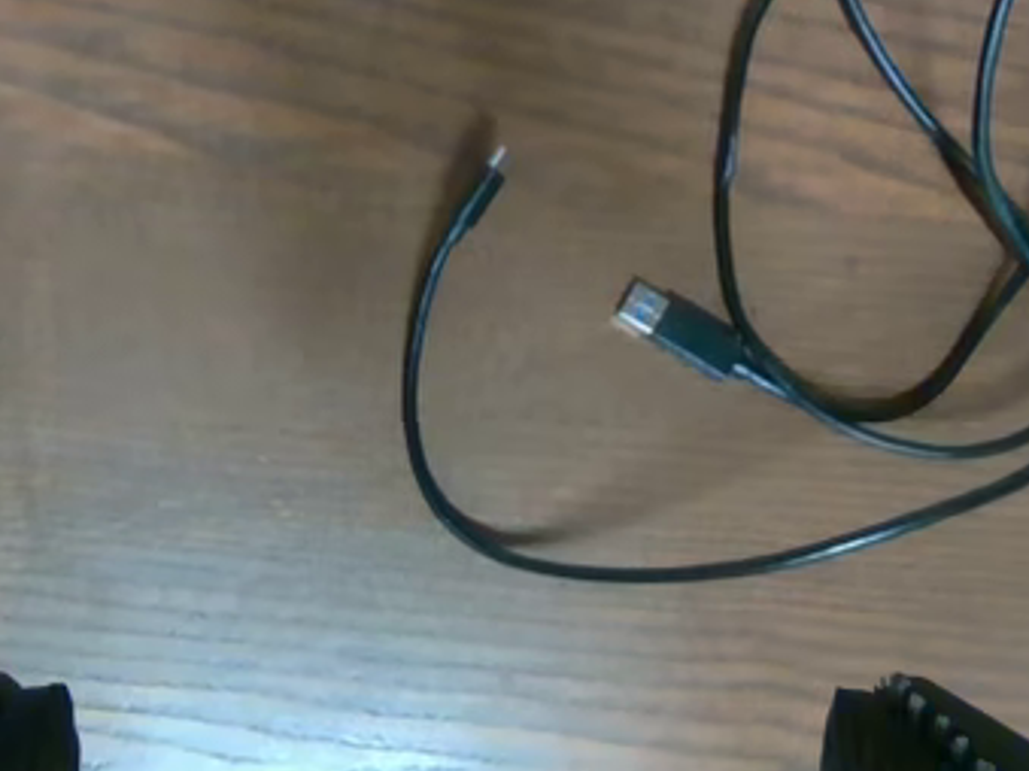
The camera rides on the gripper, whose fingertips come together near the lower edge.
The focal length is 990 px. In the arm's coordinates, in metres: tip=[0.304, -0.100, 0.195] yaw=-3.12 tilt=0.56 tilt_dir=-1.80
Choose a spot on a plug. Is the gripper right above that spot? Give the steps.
Plug: pixel (672, 323)
Where the gripper would land: (348, 557)
Offset right in the image ≈ 0.101 m
Offset up in the image ≈ 0.073 m
Image right, in the arm's axes = (cos(yaw), sin(yaw)) = (cos(-3.12), sin(-3.12)) = (-1.000, -0.022)
Image up, in the arm's axes = (-sin(yaw), cos(yaw)) = (0.022, -1.000)
Move = offset right × image right + offset up × image up = 0.101 × (-1.000, -0.022) + 0.073 × (0.022, -1.000) = (-0.099, -0.075) m
New position = tip + move = (0.304, -0.100) + (-0.099, -0.075) = (0.205, -0.175) m
Length of the move = √((-0.099)² + (-0.075)²) = 0.124 m
Lined up (within 0.02 m)? 0.124 ≥ 0.02, so no
